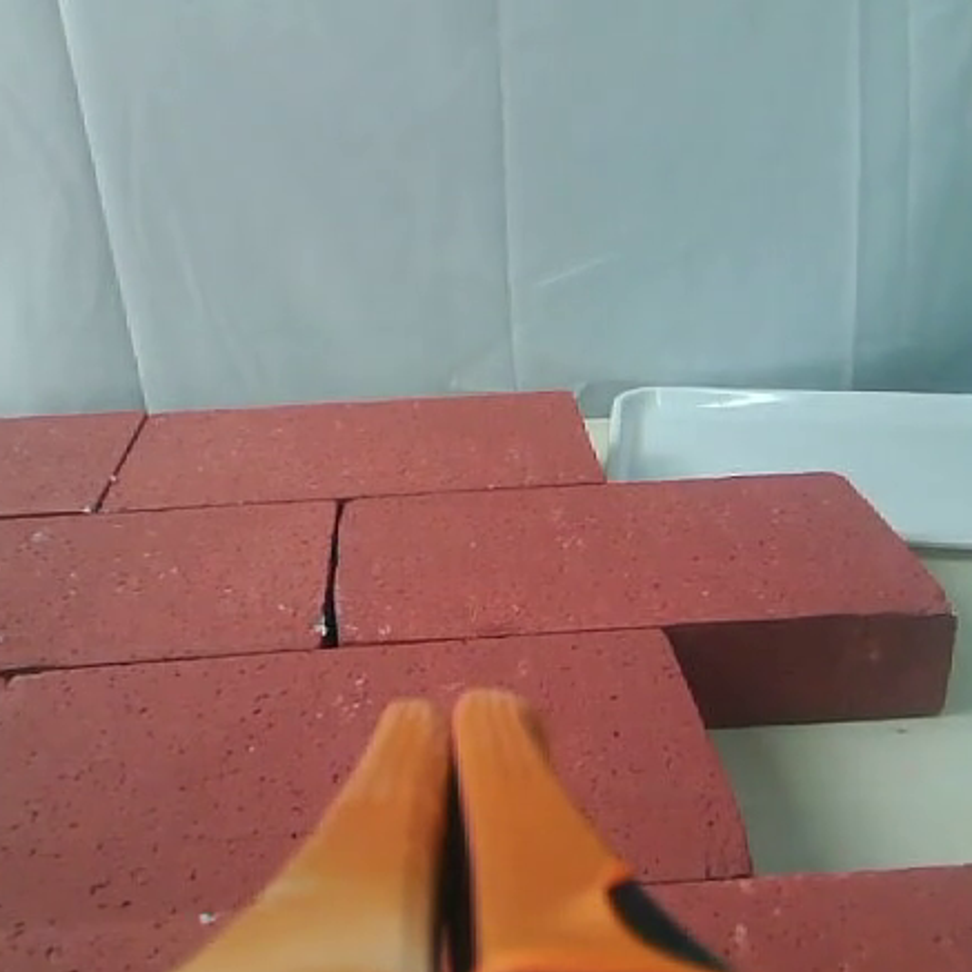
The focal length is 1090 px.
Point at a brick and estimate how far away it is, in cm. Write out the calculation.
Location: (799, 612)
Endpoints: (339, 621), (941, 592)
Size in pixels = sqrt((941 - 339)**2 + (621 - 592)**2) = 603 px
True size ~ 23.3 cm
Distance from the camera = focal length * true size / size in pixels = 1090 * 23.3 / 603 = 42.1 cm
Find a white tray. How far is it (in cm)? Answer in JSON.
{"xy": [966, 472], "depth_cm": 62.1}
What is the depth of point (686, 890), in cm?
29.9
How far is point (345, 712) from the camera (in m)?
0.37
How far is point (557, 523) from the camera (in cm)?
48.5
